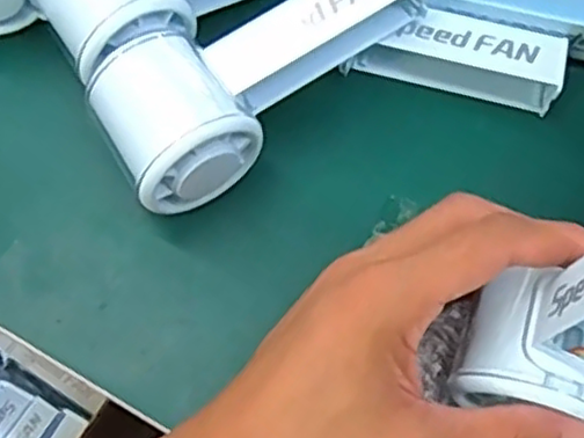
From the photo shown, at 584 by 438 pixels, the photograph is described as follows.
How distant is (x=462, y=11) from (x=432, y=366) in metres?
0.167

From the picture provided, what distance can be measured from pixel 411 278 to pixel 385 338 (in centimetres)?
2.2

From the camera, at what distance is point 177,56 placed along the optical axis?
30.4cm

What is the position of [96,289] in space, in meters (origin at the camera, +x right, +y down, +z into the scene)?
(-0.084, 0.030, 0.321)

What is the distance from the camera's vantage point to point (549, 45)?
0.347 meters

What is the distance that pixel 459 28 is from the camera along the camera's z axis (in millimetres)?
350

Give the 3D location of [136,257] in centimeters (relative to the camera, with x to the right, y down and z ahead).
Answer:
(-6.8, 1.7, 32.6)

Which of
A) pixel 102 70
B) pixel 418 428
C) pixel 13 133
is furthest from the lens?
pixel 13 133

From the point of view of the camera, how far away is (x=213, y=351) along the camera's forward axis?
0.317m

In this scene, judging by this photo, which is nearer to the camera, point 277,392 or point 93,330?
point 277,392

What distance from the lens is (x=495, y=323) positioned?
0.278 metres

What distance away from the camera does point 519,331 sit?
269 millimetres

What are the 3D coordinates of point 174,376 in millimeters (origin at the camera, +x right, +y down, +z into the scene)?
(-49, 65, 310)

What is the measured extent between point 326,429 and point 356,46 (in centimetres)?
17.1

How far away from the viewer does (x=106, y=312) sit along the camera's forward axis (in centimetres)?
31.9

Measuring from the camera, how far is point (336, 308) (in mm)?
252

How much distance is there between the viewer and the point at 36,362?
2.279 feet

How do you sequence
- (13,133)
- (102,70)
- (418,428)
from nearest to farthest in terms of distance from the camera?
1. (418,428)
2. (102,70)
3. (13,133)

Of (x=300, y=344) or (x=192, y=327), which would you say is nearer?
(x=300, y=344)

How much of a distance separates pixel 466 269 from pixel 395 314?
0.093 ft

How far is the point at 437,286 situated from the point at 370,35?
0.135 meters

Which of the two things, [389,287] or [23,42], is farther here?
[23,42]

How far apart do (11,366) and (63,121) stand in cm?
42.2
